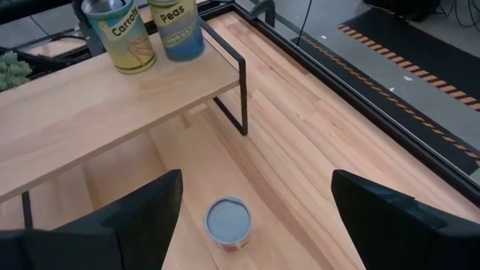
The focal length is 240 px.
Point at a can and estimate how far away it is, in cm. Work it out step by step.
Location: (114, 17)
Edges: (102, 42), (141, 20)
Size in pixels = sqrt((141 - 102)^2 + (42 - 20)^2) = 45 px
True size: about 6.4 cm
Distance = focal length * true size / size in pixels = 240 * 6.4 / 45 = 34.1 cm
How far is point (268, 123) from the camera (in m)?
0.498
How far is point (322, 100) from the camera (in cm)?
52.4
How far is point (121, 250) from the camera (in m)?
0.061
